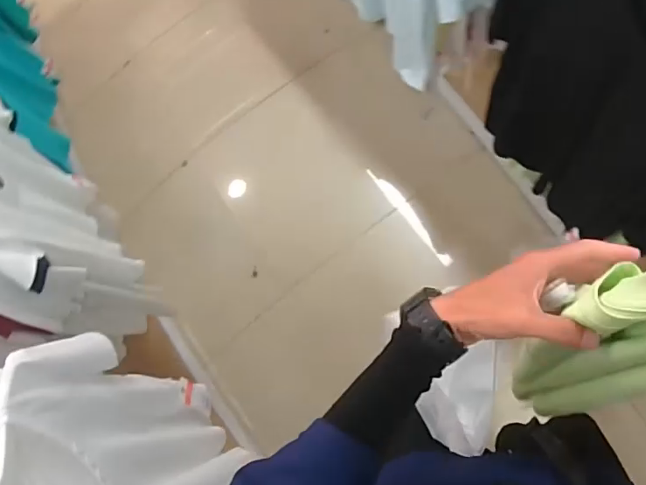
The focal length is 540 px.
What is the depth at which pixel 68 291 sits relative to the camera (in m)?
0.804

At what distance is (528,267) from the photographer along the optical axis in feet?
1.265

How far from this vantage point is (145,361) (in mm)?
1513

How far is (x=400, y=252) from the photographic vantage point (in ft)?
5.486

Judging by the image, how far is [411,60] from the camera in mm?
1080

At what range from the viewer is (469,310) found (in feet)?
1.255

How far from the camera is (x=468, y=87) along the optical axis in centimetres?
132.3

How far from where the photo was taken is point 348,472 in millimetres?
392
